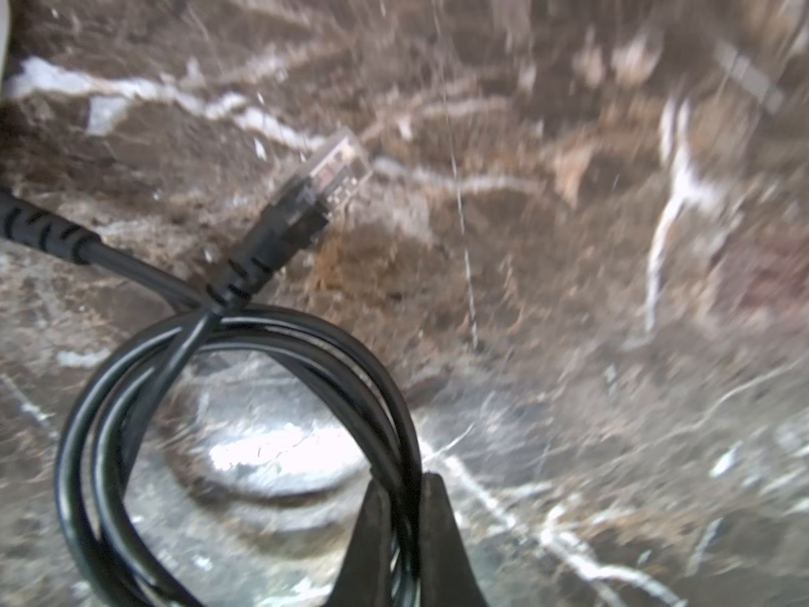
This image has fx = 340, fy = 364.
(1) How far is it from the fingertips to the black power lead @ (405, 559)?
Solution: 0.6 inches
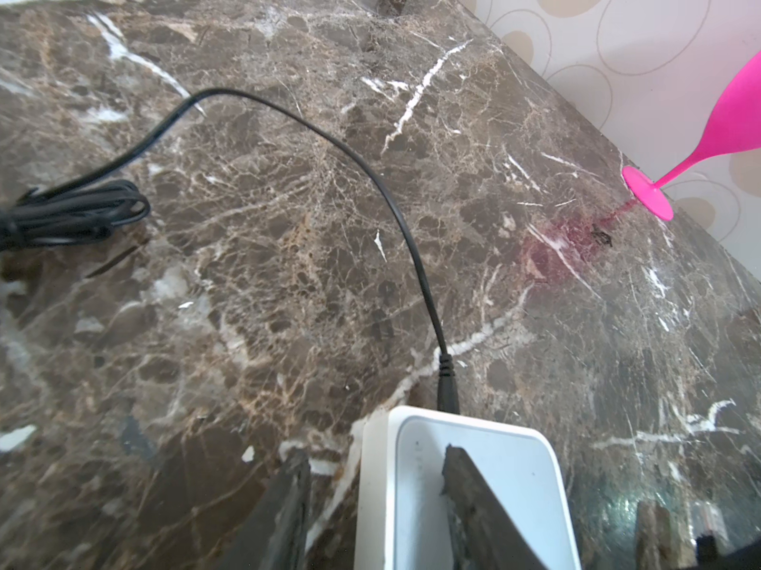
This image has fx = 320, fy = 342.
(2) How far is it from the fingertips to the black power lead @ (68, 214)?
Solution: 4.7 inches
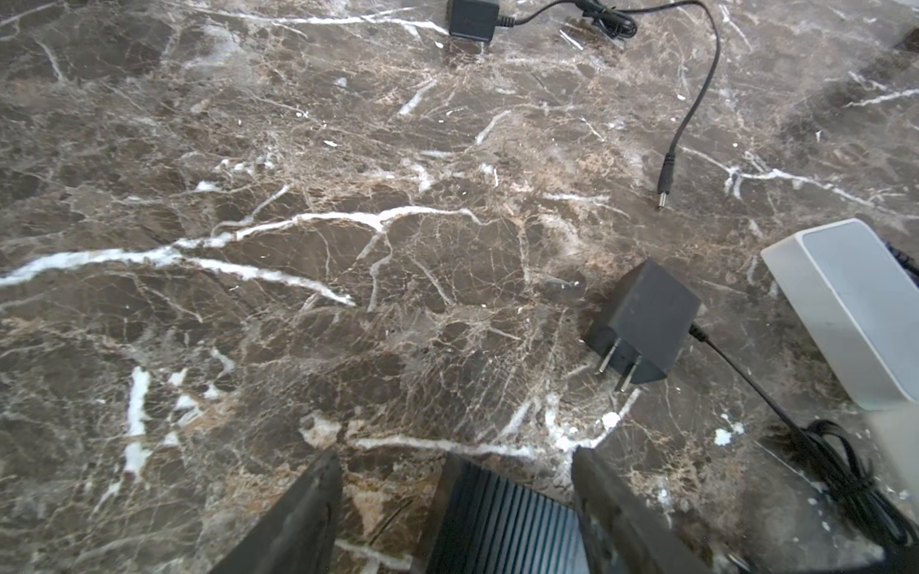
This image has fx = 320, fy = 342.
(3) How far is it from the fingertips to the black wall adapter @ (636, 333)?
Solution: 4.4 inches
